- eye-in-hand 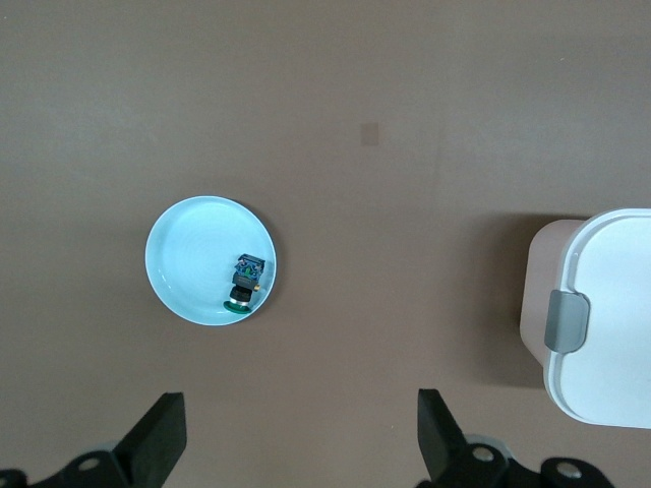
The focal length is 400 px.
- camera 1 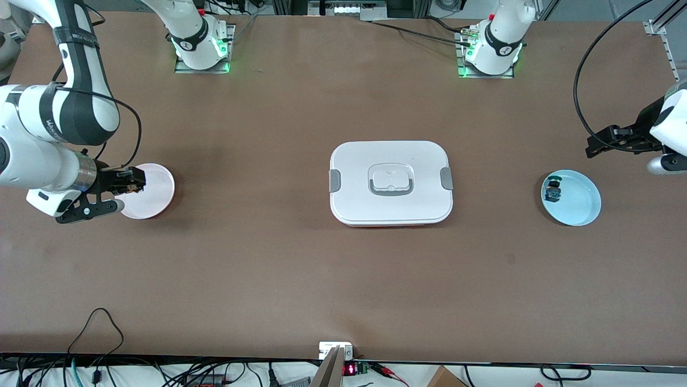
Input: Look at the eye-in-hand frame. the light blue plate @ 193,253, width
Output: 0.185m, roughly.
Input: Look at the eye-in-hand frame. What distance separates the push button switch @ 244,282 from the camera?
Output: Its depth is about 0.535m.
